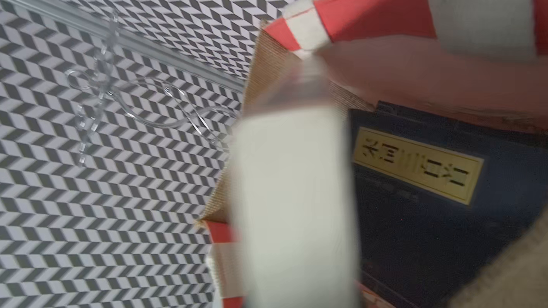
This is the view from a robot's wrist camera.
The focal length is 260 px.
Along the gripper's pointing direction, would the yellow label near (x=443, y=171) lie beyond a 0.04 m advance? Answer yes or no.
yes
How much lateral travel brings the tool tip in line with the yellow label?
right 0.107 m
